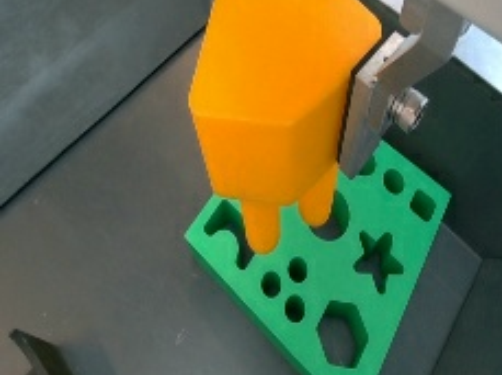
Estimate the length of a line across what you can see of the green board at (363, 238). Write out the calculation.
True size ≈ 24.0 cm
Edge pixels: (264, 329), (428, 180)
Apparent size = √((428 - 264)² + (329 - 180)²) = 222 px
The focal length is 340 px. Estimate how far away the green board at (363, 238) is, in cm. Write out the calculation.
Depth = focal length × true size / apparent size = 340 × 24.0 / 222 = 36.8 cm
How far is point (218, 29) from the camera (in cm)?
12.0
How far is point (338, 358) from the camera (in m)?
0.39
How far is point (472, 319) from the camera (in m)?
0.39
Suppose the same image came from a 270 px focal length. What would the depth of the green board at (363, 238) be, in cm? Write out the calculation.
Depth = focal length × true size / apparent size = 270 × 24.0 / 222 = 29.2 cm
